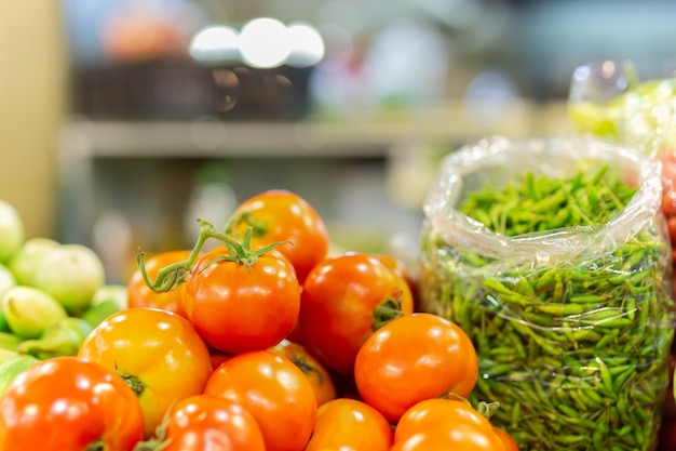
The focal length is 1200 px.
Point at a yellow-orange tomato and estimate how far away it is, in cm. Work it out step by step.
Location: (151, 357)
Edges: (98, 325), (202, 388)
Apparent span = sqrt((202 - 98)^2 + (388 - 325)^2) = 122 px
Actual span ≈ 6.7 cm
Distance from the camera = focal length * actual span / apparent span = 1200 * 6.7 / 122 = 65.9 cm
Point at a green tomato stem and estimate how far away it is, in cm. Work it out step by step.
Location: (186, 265)
Edges: (143, 277), (279, 243)
Apparent span = sqrt((279 - 143)^2 + (277 - 243)^2) = 140 px
Actual span ≈ 7.9 cm
Distance from the camera = focal length * actual span / apparent span = 1200 * 7.9 / 140 = 67.7 cm
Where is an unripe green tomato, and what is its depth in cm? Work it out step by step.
Location: (71, 276)
Edges: (45, 255), (93, 295)
Apparent span = sqrt((93 - 45)^2 + (295 - 255)^2) = 62 px
Actual span ≈ 4.6 cm
Distance from the camera = focal length * actual span / apparent span = 1200 * 4.6 / 62 = 89.0 cm
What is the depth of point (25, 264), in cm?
92.5
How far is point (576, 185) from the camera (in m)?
0.808
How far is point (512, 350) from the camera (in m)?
0.752
